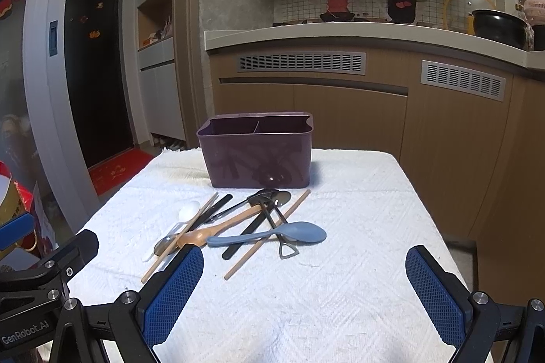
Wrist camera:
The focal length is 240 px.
Query: Can you estimate how wide the purple bin actually is?
Result: The purple bin: about 18.3 cm.
Query: What distance is there between the white cloth at pixel (x=334, y=324) and the chopstick at pixel (x=254, y=248)?
Result: ~14.1 cm
Query: which of the blue spoon and the purple bin does the camera see from farther away
Result: The purple bin lies farther out.
